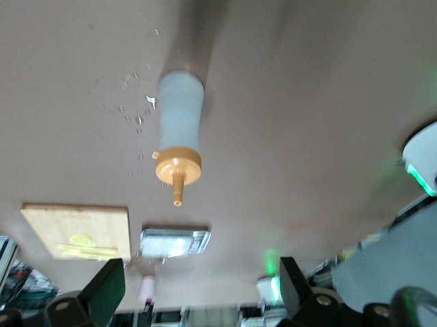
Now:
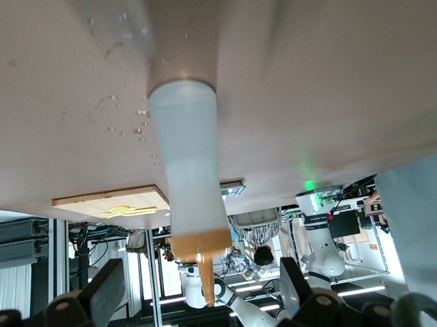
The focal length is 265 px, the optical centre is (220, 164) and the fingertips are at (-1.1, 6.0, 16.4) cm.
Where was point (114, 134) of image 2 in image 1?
[120, 117]
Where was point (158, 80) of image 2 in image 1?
[170, 67]
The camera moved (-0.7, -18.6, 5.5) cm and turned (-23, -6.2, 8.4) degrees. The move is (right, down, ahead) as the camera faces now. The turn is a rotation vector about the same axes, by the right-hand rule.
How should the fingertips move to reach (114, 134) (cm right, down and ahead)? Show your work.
In image 1: (120, 117)
Lens distortion: small
With the camera's turn undone = (120, 117) rotated by (23, 6.2, -8.4) degrees = (124, 13)
Disparity in y = 13 − 134 = -121 px
Pixels from centre = 13 − 164 = -151 px
Depth = (focal length × move down − pixels from centre × move ahead) / disparity = (265 × (-18.6) − (-151) × 5.5) / (-121) = (-4929 − (-830.5)) / (-121) = -4098.5 / (-121) = 33.9 cm
Right of the camera = (x − centre x) × depth / focal length = (114 − 220) × 33.9 / 265 = -13.6 cm
Down from the camera = (y − centre y) × depth / focal length = (134 − 164) × 33.9 / 265 = -3.8 cm
Offset = (right, down, depth) − fingertips = (-13.6, -3.8, 33.9) − (-1.1, 6.0, 16.4) = (-12.5, -9.8, 17.5) cm
Between the fingers? no
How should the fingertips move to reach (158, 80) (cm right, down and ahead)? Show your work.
In image 1: (170, 67)
Lens distortion: small
With the camera's turn undone = (170, 67) rotated by (23, 6.2, -8.4) degrees = (164, -70)
Disparity in y = -70 − 80 = -150 px
Pixels from centre = -70 − 164 = -234 px
Depth = (focal length × move down − pixels from centre × move ahead) / disparity = (265 × (-18.6) − (-234) × 5.5) / (-150) = (-4929 − (-1287)) / (-150) = -3642 / (-150) = 24.3 cm
Right of the camera = (x − centre x) × depth / focal length = (158 − 220) × 24.3 / 265 = -5.7 cm
Down from the camera = (y − centre y) × depth / focal length = (80 − 164) × 24.3 / 265 = -7.7 cm
Offset = (right, down, depth) − fingertips = (-5.7, -7.7, 24.3) − (-1.1, 6.0, 16.4) = (-4.6, -13.7, 7.9) cm
Between the fingers? no
